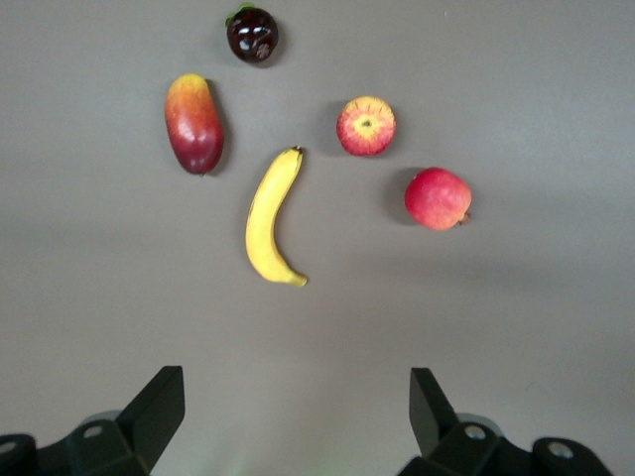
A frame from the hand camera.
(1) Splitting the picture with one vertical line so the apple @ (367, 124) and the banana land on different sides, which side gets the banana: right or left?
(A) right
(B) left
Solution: (B) left
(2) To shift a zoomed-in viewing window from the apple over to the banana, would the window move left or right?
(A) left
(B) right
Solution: (A) left
